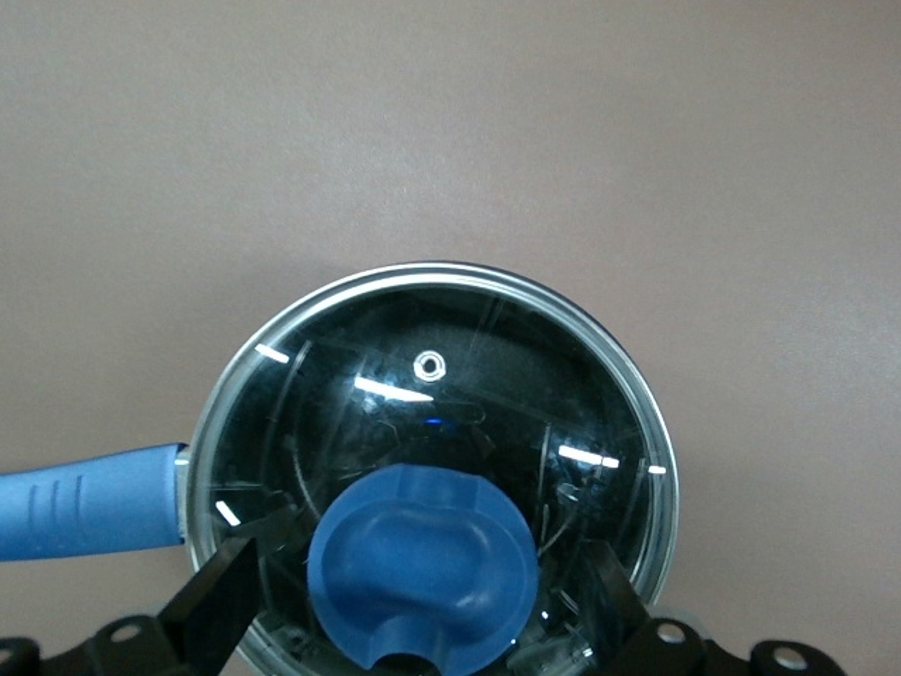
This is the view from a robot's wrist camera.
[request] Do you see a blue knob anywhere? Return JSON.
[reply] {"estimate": true}
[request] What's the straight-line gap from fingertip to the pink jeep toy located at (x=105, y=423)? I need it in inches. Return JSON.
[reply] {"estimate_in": null}
